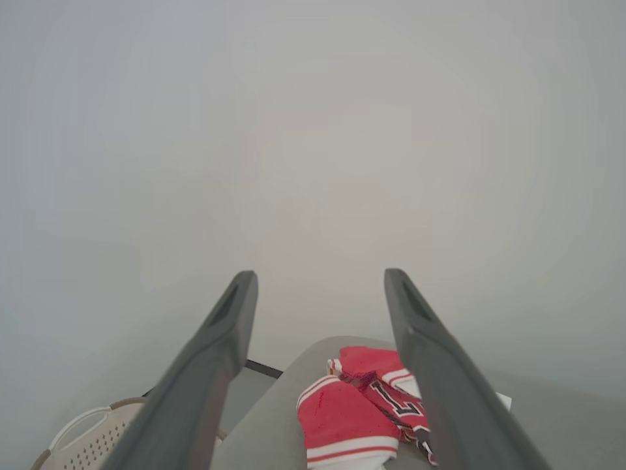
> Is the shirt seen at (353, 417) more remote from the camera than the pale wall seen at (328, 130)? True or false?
false
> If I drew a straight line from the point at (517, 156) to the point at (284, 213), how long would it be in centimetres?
about 47.3 centimeters
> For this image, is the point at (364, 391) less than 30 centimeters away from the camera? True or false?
false
